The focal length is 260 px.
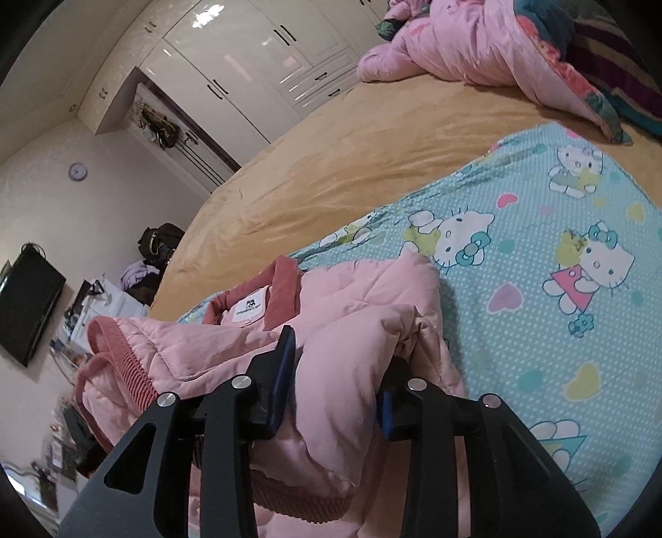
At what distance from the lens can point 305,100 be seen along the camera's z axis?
1.823 m

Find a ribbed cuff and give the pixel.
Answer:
(123, 352)

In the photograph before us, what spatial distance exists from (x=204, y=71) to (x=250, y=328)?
2.355 metres

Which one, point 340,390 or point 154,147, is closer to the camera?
point 340,390

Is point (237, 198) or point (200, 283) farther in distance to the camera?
point (237, 198)

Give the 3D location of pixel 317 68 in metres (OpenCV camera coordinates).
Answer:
(-0.106, -1.694, 1.615)

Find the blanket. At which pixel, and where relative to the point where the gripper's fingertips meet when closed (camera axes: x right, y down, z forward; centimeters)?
(538, 248), offset (20.1, -6.0, 5.6)

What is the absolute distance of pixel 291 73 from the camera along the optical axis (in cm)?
163.0

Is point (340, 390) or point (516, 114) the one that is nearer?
point (340, 390)

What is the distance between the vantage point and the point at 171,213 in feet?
7.601

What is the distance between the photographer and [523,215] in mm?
212

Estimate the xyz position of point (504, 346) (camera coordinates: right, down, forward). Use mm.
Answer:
(143, 61, 165)

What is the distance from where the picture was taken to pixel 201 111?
175.5 centimetres

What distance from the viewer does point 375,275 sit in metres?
0.228

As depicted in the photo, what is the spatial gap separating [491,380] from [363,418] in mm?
141

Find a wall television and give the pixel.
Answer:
(25, 306)

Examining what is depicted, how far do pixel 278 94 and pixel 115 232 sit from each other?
1.882 metres

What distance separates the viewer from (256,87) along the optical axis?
1.687 m

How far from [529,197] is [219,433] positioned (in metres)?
0.332

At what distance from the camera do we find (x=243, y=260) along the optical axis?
0.559m
